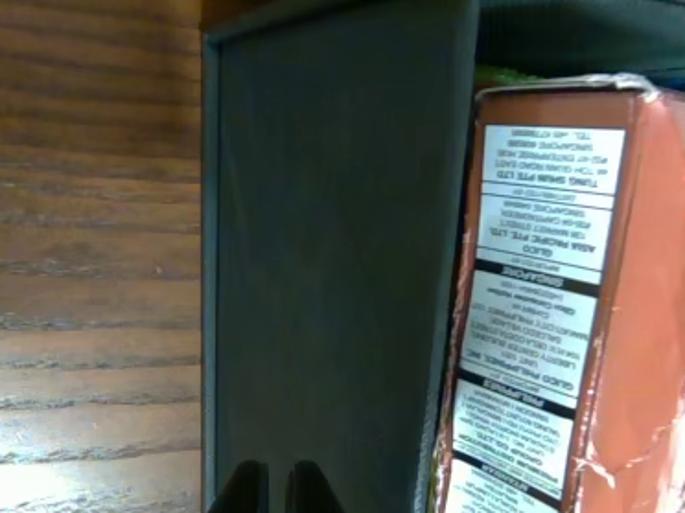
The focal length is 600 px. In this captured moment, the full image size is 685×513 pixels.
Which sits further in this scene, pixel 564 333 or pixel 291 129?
pixel 291 129

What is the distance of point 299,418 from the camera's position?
0.377 ft

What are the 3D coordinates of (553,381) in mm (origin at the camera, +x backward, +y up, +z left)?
(-84, -17, -28)

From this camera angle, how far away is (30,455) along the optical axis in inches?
5.23

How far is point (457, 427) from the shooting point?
0.304ft

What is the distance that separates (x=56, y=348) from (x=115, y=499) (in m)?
0.045

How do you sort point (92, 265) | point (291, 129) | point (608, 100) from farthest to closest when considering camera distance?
point (92, 265) > point (291, 129) > point (608, 100)

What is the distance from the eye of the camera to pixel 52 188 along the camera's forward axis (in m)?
0.124

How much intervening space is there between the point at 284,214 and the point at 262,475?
0.161 feet

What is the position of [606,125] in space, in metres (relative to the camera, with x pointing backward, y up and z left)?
(-0.076, 0.016, -0.031)

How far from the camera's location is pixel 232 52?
12.8 cm

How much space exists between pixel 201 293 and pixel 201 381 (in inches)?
0.96

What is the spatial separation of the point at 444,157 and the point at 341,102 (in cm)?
2.4

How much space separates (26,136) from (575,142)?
0.341ft

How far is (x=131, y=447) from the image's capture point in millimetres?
147

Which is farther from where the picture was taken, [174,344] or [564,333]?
[174,344]

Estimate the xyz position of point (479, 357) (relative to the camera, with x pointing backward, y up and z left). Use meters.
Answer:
(-0.089, -0.015, -0.020)

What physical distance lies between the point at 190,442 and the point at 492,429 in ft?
0.310

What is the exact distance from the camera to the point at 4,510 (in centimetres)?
13.2

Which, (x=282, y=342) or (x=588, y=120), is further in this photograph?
(x=282, y=342)

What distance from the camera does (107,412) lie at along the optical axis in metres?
0.141

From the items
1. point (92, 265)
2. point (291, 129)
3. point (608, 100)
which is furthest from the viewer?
point (92, 265)

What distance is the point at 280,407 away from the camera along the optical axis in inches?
4.79
